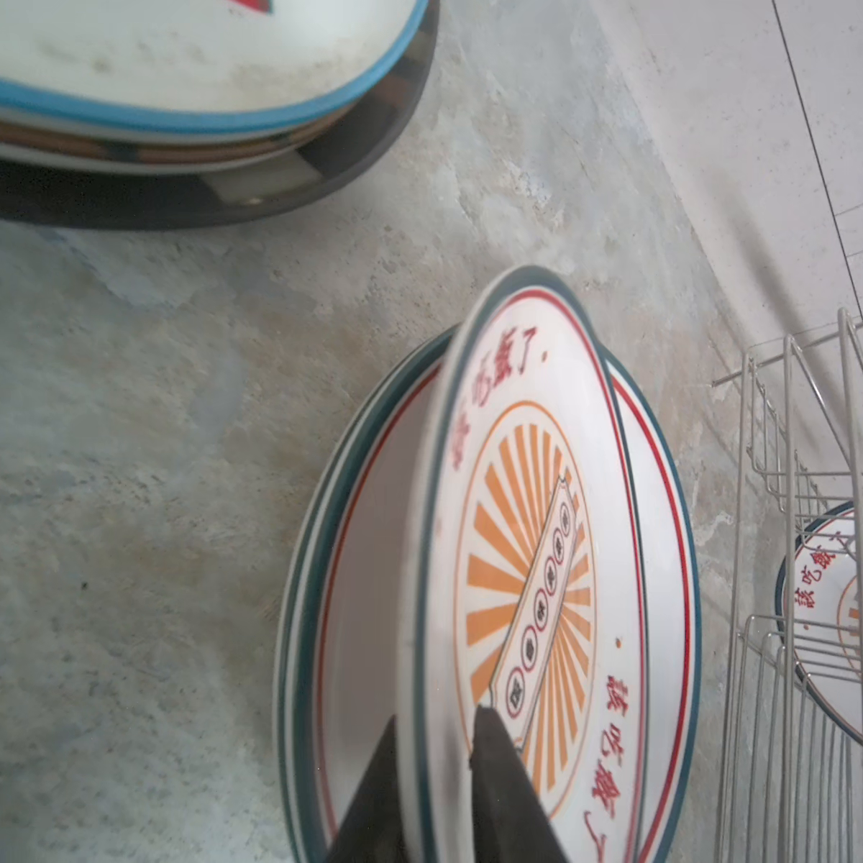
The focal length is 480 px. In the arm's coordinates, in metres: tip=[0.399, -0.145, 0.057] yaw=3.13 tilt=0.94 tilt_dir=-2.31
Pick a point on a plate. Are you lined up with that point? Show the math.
Plate: at (521, 591)
Where the gripper would land, going straight down: (317, 689)
Error right in the image ≈ 0.049 m
Error up in the image ≈ 0.023 m
Image right, in the arm's axes = (cos(yaw), sin(yaw)) = (cos(3.13), sin(3.13)) = (-1.000, 0.012)
Image up, in the arm's axes = (-sin(yaw), cos(yaw)) = (-0.012, -1.000)
Move = error right × image right + error up × image up = 0.049 × (-1.000, 0.012) + 0.023 × (-0.012, -1.000) = (-0.049, -0.022) m
Target = tip + move = (0.399, -0.145) + (-0.049, -0.022) = (0.350, -0.167) m
Distance to move = √((-0.049)² + (-0.022)²) = 0.054 m
Lined up (within 0.02 m)? 0.054 ≥ 0.02, so no
